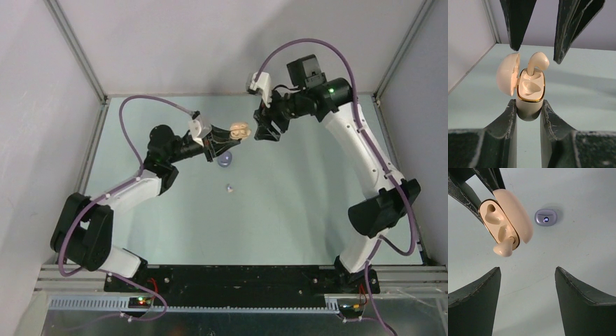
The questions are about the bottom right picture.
does the gripper need to shift right to line up with the purple case at [545, 217] Yes
